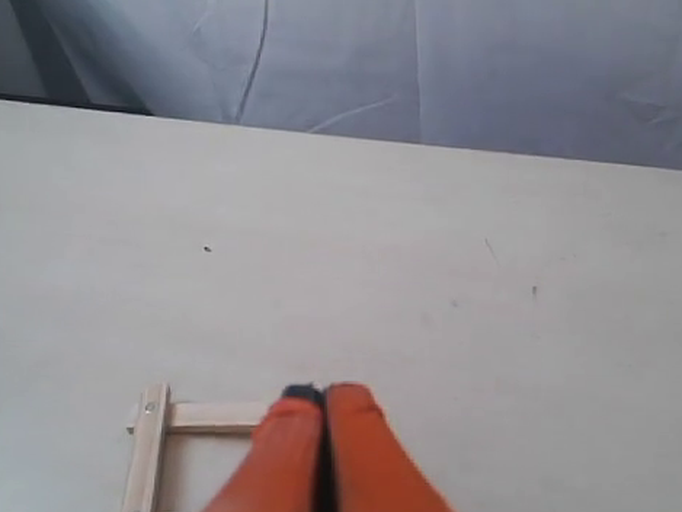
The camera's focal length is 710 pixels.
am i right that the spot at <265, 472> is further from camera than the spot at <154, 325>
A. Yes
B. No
B
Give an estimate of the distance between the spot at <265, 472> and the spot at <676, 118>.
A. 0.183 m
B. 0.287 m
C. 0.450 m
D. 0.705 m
D
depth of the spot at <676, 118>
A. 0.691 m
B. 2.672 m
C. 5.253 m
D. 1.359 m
A
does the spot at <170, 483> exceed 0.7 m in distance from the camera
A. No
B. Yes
A
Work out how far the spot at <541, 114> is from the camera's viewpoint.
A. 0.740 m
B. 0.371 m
A
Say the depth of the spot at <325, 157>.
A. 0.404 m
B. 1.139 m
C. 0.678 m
C
